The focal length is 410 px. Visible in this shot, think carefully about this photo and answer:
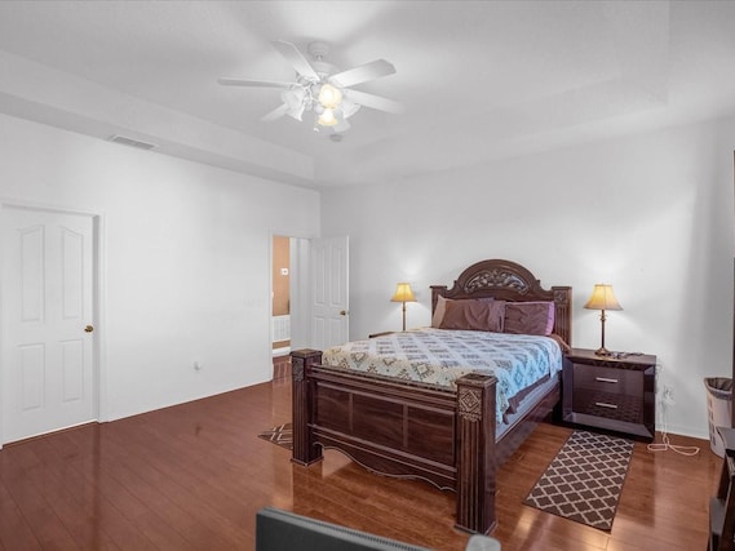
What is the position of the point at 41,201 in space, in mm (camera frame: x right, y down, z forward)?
(-2841, -645, 3715)

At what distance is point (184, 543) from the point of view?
2.19 m

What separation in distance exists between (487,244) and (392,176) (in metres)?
1.62

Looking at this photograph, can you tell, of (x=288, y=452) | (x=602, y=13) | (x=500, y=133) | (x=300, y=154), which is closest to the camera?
(x=602, y=13)

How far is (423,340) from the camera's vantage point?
3644mm

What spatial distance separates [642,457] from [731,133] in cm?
283

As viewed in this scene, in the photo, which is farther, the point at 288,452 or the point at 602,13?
the point at 288,452

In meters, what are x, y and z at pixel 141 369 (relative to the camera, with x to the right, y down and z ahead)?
(-2.34, 0.98, 4.37)

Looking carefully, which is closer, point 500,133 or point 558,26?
point 558,26

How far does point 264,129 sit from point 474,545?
4.44 meters

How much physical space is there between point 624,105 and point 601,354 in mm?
2190

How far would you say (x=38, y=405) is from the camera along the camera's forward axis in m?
3.77

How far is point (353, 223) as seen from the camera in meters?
6.04

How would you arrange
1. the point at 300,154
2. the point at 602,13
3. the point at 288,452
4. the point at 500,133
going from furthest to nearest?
the point at 300,154, the point at 500,133, the point at 288,452, the point at 602,13

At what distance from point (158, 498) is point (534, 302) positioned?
3620 millimetres

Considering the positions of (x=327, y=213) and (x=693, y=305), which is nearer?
(x=693, y=305)

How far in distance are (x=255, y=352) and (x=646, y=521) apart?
4473 mm

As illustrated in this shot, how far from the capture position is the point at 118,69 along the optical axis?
322 centimetres

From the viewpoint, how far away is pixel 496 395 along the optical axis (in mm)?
2400

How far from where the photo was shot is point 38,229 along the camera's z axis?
3782 millimetres

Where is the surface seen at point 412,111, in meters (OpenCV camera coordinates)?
(0.44, -1.57, 3.90)

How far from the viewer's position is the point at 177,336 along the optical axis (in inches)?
184

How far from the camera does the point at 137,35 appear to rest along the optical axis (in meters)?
2.76
